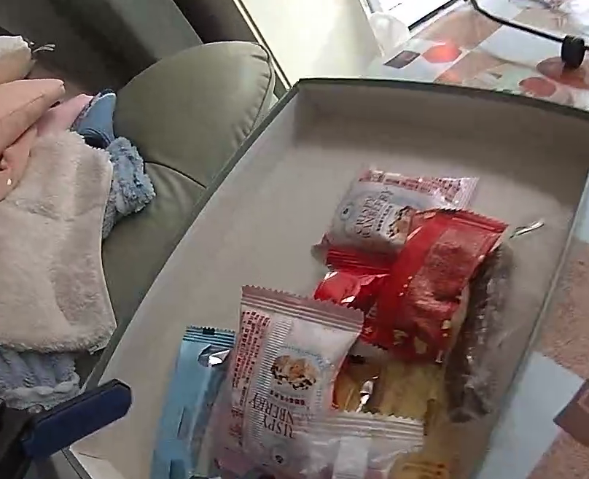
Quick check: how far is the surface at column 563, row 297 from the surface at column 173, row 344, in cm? 20.1 centimeters
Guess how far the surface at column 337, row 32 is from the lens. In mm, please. 1043 millimeters
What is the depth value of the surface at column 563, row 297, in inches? 6.9 inches
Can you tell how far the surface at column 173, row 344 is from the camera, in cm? 24.2 centimeters
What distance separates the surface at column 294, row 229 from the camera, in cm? 25.7 centimeters
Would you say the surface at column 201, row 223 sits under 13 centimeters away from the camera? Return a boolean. False
